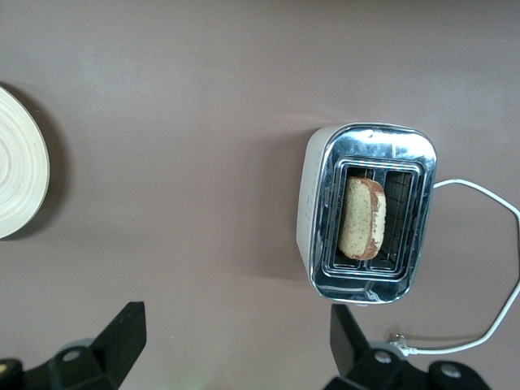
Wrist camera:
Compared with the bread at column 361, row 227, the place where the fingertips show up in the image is lower.
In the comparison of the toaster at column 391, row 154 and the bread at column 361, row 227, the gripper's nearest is the bread.
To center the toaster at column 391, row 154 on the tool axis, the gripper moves 0.179 m to the right and 0.085 m up.
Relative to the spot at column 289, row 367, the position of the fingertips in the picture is higher.
